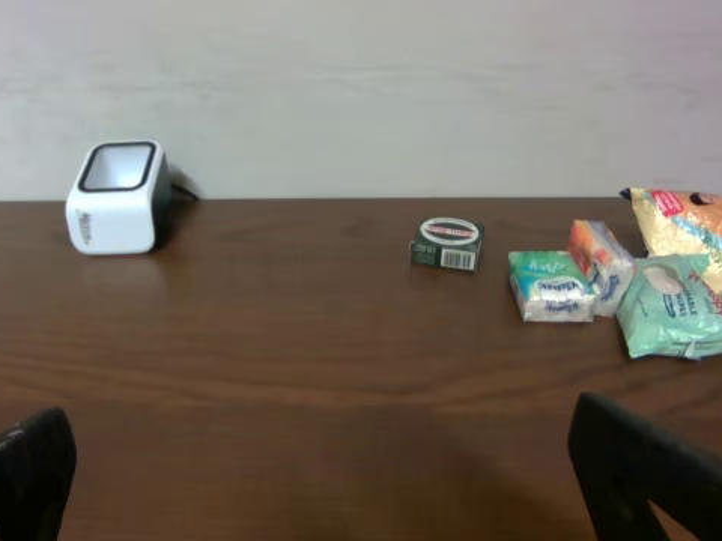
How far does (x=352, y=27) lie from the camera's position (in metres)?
0.510

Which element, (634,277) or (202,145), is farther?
(202,145)

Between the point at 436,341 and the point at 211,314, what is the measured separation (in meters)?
0.186

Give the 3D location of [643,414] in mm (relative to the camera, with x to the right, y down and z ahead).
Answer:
(177, 91, 325)

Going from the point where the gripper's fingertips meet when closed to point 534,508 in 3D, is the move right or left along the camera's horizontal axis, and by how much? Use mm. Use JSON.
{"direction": "right", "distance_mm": 101}

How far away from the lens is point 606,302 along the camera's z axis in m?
0.400

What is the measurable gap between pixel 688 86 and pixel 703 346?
1.144 ft

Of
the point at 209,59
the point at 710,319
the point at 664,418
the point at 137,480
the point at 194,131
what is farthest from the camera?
the point at 194,131

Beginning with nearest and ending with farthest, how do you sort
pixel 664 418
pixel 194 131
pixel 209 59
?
pixel 664 418 → pixel 209 59 → pixel 194 131

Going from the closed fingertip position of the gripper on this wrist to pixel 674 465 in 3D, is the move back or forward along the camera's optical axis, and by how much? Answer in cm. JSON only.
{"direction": "back", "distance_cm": 2.1}

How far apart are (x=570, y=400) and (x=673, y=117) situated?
42.0 cm

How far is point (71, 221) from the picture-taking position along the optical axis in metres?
0.455

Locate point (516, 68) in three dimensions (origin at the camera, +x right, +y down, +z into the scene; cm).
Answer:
(16.6, -21.9, 54.3)

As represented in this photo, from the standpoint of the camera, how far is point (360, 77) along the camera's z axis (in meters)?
0.537

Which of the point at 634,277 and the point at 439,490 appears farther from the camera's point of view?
the point at 634,277

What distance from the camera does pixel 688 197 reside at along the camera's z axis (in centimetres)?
48.0

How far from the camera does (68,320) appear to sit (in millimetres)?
390

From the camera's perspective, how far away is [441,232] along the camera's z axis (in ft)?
1.572

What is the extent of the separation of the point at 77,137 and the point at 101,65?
0.096m

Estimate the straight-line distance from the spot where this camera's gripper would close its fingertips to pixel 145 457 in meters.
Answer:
0.236

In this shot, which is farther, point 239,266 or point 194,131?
point 194,131

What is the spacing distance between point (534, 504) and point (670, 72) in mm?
507

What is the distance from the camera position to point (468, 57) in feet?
1.752

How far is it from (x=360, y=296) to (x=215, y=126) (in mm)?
285

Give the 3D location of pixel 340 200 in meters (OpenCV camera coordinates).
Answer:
(-0.027, -0.087, 0.606)

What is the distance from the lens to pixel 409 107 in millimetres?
557

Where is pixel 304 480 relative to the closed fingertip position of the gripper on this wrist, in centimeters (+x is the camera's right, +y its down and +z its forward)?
(-2.2, 8.5, 18.0)
